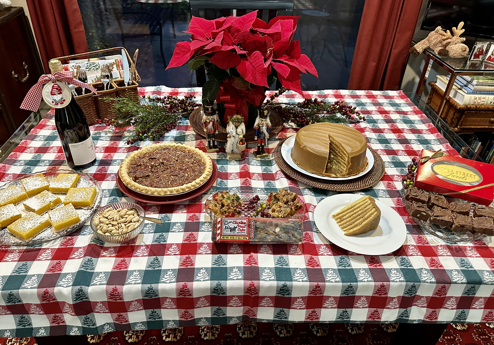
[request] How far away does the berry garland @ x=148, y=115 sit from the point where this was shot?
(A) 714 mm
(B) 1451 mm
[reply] B
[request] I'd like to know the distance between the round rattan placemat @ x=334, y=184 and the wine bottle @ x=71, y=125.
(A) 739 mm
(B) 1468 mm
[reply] A
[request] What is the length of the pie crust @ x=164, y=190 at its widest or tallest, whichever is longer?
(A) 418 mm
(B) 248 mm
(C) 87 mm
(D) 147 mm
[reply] B
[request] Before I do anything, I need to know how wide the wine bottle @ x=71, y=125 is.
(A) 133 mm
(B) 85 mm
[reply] B
